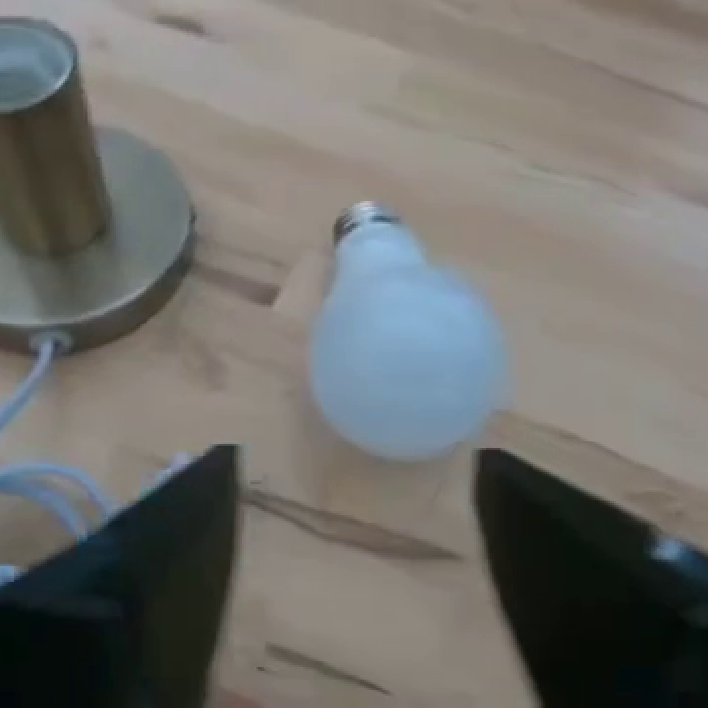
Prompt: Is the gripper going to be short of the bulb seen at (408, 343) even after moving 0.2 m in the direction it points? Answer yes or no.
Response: No.

